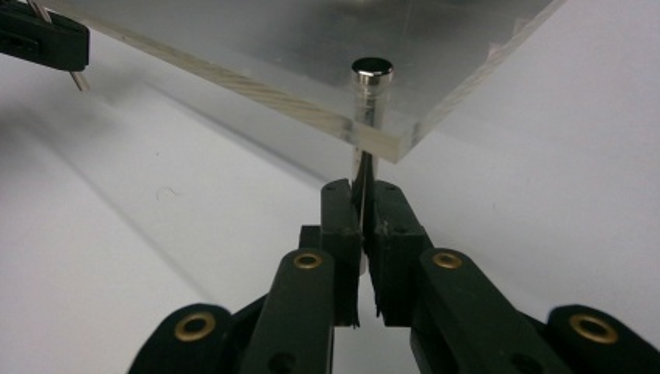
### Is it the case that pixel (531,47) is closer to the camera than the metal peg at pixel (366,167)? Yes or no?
No

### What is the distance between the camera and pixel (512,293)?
About 11.8 cm

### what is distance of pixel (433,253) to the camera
About 7.1 cm

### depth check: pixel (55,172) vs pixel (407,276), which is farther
Pixel (55,172)

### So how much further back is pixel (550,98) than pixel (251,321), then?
About 10.5 cm

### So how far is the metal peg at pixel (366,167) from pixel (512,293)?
About 7.9 cm

